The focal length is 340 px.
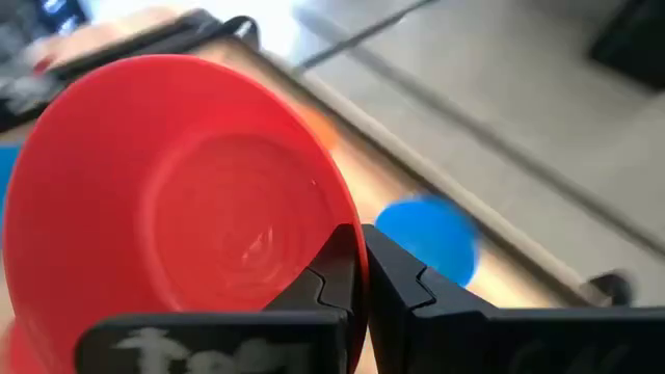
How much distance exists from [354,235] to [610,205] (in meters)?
1.95

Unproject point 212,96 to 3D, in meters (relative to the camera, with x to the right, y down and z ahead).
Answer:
(-0.041, -0.031, 0.117)

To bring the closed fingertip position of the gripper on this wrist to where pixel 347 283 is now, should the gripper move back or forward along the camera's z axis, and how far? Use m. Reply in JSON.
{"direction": "back", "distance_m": 0.041}

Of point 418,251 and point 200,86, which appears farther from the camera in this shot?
point 418,251

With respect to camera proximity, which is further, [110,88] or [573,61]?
[573,61]

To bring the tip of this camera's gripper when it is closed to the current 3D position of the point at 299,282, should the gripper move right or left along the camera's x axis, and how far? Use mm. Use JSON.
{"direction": "left", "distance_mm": 17}

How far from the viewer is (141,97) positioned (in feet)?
0.39

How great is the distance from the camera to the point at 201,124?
133mm

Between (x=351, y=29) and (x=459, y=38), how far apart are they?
0.70m

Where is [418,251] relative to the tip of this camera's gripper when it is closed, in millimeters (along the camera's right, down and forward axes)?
(96, 63, 305)

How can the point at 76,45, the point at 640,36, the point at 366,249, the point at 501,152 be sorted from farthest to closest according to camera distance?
the point at 640,36 > the point at 501,152 > the point at 76,45 > the point at 366,249

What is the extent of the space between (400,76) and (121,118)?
1.96 m

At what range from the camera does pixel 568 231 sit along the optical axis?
1458 millimetres

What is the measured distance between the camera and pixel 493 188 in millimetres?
1551

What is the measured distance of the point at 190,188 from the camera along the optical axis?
0.14m

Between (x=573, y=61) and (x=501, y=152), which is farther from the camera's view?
(x=573, y=61)

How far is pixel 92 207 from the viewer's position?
132 millimetres

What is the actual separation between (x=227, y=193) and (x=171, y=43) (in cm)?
55.7

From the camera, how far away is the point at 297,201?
0.458 feet

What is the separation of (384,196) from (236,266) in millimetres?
331

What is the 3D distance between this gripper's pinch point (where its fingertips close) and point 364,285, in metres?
0.03

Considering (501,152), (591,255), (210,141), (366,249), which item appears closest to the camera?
(366,249)

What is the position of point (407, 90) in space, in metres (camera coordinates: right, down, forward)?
(0.421, -0.520, 1.866)

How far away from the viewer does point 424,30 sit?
2.19 meters

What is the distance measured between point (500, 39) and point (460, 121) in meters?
0.87

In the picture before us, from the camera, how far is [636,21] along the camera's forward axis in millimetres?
1885

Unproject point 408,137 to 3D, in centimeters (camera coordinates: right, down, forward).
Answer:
(38.3, -23.5, 167.8)
